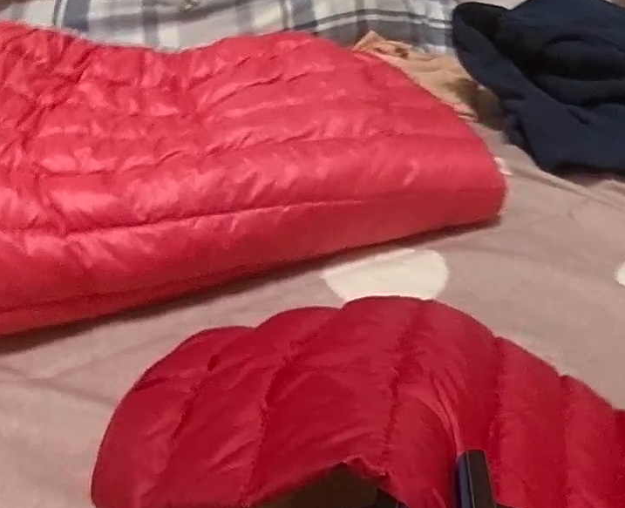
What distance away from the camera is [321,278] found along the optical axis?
0.298 metres

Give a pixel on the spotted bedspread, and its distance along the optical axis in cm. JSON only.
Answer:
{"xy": [576, 247], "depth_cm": 32.6}

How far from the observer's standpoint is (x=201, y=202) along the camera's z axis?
0.850 ft

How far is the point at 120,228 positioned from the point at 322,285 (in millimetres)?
113

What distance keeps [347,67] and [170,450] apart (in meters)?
0.291

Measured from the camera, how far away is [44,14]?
20.58 inches

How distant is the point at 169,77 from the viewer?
0.354m

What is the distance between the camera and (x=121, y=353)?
251 millimetres

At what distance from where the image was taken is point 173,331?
0.865ft

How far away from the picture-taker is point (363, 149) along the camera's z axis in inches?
11.58

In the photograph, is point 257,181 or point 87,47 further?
point 87,47

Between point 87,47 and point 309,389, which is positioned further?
point 87,47

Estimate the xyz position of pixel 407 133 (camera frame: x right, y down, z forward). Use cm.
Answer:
(5.5, -7.3, 31.8)

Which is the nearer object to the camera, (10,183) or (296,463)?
(296,463)

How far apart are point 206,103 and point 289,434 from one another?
0.872ft

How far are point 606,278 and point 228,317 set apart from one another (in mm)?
225

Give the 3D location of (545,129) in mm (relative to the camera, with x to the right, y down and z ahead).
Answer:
(197, -115, 433)

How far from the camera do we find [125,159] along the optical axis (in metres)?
0.268
